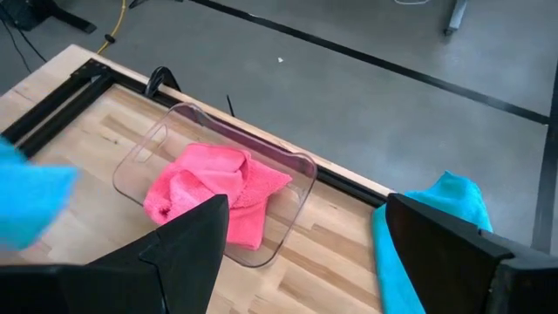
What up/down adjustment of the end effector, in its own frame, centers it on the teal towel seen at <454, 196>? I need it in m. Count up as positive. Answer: -0.154
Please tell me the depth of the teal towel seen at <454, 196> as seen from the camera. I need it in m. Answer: 0.436
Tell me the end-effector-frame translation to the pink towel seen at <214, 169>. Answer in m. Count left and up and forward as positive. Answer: [0.119, -0.115, 0.307]
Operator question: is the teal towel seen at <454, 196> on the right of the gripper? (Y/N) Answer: Y
